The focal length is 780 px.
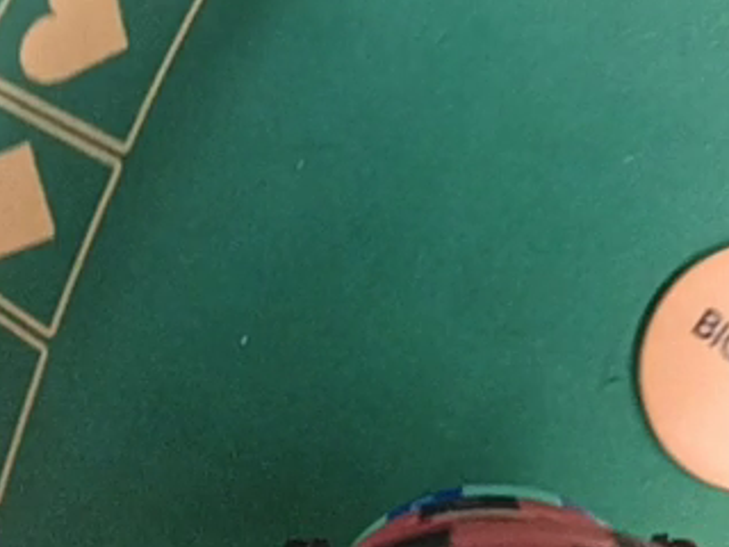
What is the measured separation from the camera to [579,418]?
0.143 m

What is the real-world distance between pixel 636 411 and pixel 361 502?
57 millimetres

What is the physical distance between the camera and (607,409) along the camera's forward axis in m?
0.142

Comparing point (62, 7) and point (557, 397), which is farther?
point (62, 7)

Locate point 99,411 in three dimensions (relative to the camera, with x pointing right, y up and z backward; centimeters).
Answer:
(-5.9, -3.1, -16.5)

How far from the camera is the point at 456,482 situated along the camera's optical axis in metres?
0.148

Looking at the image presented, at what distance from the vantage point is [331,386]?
0.154 m

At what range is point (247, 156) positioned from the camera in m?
0.159

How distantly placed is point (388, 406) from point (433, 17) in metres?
0.079

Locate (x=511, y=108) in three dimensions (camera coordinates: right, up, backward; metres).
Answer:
(0.029, 0.032, -0.148)

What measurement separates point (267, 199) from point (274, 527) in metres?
0.067

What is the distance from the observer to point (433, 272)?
150mm

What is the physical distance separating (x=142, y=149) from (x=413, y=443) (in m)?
0.085

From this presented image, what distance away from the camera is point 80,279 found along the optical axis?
0.548 feet

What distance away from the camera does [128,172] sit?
0.165 metres

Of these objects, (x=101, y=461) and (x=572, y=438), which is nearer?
(x=572, y=438)

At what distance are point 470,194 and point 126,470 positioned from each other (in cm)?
9.5

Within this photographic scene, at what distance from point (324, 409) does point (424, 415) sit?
0.020m

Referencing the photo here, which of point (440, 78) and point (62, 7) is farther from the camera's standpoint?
point (62, 7)

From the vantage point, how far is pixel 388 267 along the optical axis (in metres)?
0.152

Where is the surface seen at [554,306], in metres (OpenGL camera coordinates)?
(0.036, -0.007, -0.145)
